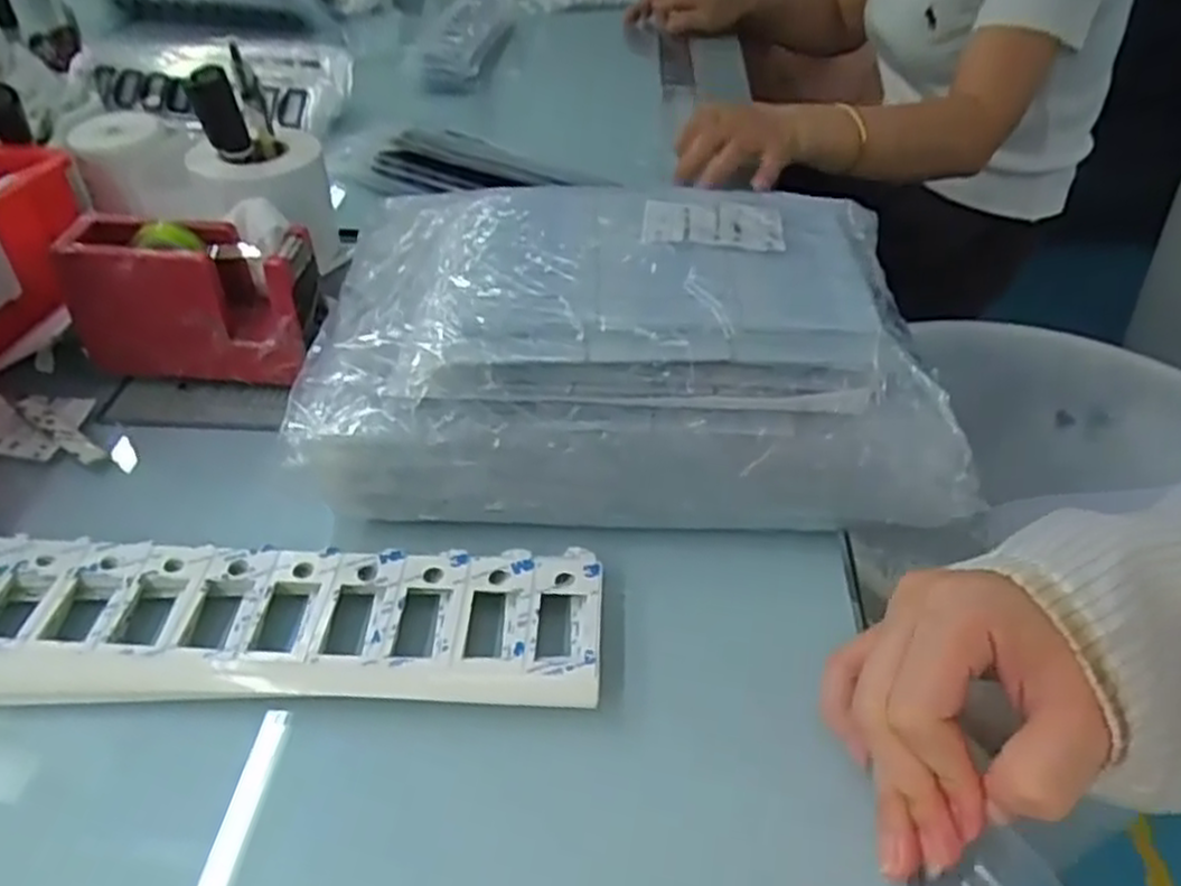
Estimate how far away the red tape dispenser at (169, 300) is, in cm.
47.7
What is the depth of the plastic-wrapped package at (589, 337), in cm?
42.9
